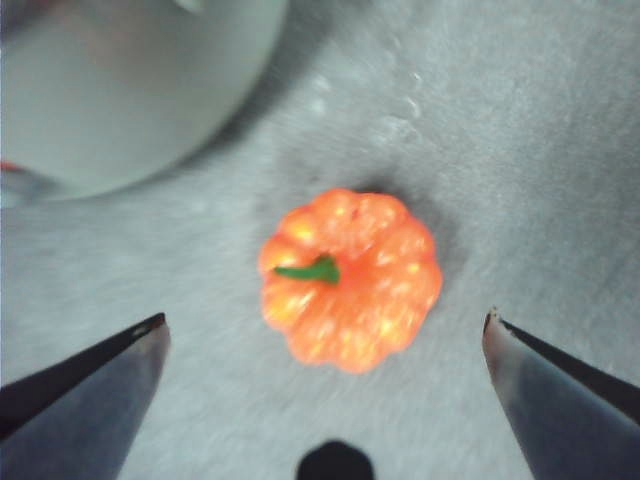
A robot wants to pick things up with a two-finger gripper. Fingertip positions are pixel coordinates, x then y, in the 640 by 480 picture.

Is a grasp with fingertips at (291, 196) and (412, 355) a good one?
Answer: Yes

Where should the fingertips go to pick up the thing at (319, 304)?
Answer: [[276, 345], [415, 202]]

